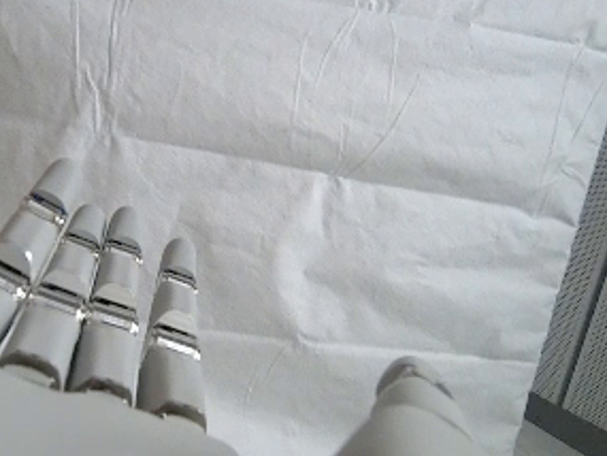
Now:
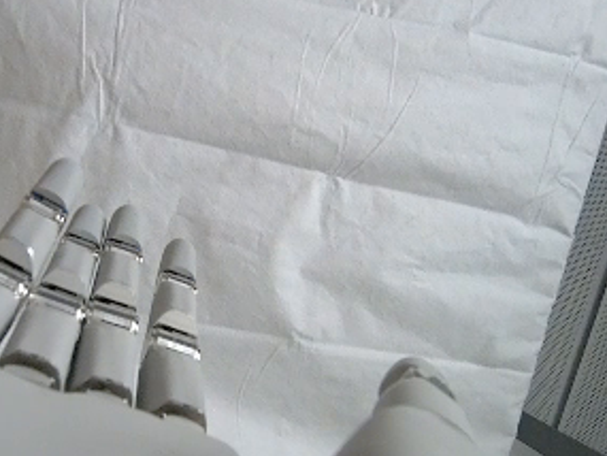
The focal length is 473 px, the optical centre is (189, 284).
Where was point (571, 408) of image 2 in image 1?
[573, 395]
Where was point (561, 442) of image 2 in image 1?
[567, 419]
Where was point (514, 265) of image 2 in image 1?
[518, 257]
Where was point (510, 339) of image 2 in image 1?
[515, 331]
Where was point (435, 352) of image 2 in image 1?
[440, 347]
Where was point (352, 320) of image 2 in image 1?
[357, 319]
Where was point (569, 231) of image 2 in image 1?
[573, 221]
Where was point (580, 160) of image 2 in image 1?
[584, 150]
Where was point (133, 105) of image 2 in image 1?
[129, 114]
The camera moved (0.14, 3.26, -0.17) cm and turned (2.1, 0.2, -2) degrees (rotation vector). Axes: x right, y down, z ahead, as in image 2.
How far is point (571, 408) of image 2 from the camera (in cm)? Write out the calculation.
Same point in image 1: (573, 395)
Lens distortion: small, but non-square pixels can throw off triangulation
Estimated depth ~ 138.2 cm
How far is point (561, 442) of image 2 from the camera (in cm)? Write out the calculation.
Same point in image 1: (567, 419)
Lens distortion: small, but non-square pixels can throw off triangulation
Estimated depth ~ 140.7 cm
